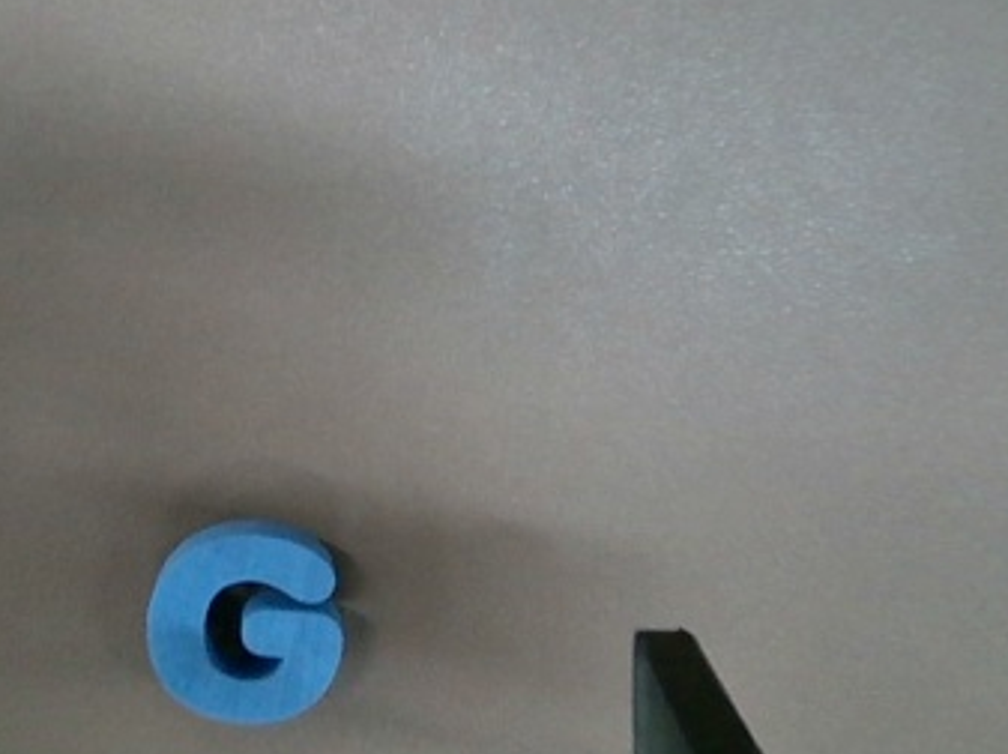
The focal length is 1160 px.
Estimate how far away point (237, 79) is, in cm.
18.3
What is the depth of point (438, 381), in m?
0.188
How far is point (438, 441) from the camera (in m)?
0.188
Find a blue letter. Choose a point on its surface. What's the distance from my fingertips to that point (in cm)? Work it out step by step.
Where the fingertips would meet: at (295, 653), depth ≈ 16.4 cm
Blue letter: at (240, 617), depth ≈ 18.8 cm
Ahead = object depth − fingertip depth = 18.8 − 16.4 = 2.4 cm
Right of the fingertips ≈ -1.0 cm
Down from the fingertips ≈ 0.3 cm
Straight-line distance = √(ahead² + right² + down²) = √(2.4² + (-1.0)² + 0.3²) = 2.6 cm
